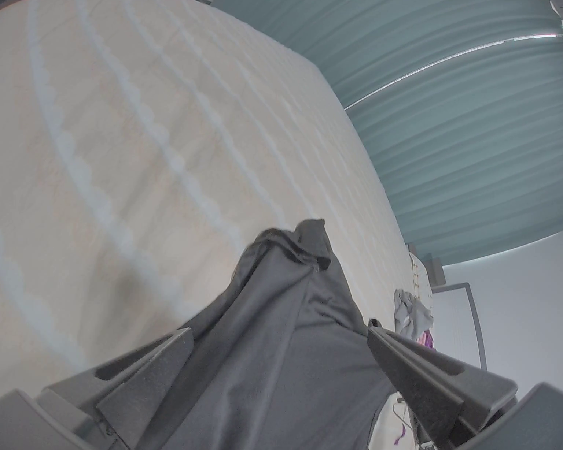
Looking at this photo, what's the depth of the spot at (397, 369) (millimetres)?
57
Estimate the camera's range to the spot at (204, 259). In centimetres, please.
14.9
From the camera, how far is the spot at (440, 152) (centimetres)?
111.9
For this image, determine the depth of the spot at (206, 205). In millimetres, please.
165
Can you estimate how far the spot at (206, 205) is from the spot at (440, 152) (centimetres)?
165.6
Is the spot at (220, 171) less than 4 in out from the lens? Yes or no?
no
